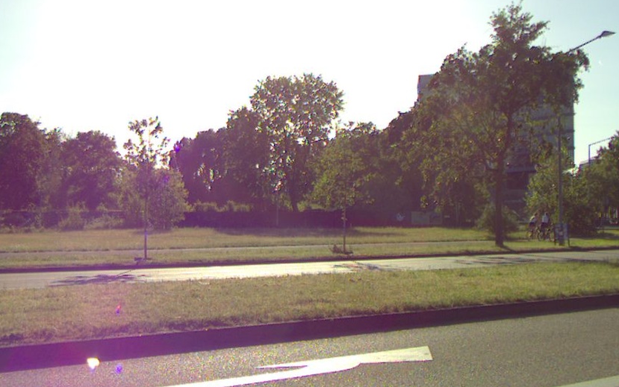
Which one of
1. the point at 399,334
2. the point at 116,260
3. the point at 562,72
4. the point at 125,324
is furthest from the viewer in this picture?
the point at 562,72

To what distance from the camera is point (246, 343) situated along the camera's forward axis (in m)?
7.88

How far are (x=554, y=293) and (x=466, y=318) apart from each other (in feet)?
8.62

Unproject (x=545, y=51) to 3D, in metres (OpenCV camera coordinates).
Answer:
(10.65, -6.32, 37.57)

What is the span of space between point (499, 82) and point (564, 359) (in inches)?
1258

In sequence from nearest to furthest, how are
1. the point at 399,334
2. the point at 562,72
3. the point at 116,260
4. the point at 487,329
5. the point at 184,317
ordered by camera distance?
the point at 184,317 → the point at 399,334 → the point at 487,329 → the point at 116,260 → the point at 562,72

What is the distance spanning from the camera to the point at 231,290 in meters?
10.4

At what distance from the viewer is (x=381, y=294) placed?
10583mm

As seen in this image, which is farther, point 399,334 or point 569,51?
point 569,51

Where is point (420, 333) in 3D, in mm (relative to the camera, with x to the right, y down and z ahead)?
(1235, 1566, 8980)

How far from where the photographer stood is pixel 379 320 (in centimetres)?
976

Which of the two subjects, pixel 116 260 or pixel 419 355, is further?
pixel 116 260

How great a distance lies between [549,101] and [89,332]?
3443cm

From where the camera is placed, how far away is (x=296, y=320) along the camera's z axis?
29.3 feet

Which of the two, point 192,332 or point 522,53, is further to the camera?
point 522,53

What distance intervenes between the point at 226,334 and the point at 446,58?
29.0 metres

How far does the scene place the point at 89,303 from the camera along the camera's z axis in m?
8.45

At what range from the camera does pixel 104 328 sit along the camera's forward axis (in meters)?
7.35

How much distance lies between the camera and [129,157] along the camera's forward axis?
976 inches

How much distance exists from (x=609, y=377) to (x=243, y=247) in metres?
23.9

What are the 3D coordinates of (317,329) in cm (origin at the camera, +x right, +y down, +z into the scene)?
(6, 155, 887)

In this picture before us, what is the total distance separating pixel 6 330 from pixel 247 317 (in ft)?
9.49

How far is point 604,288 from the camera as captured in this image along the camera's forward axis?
1342 centimetres
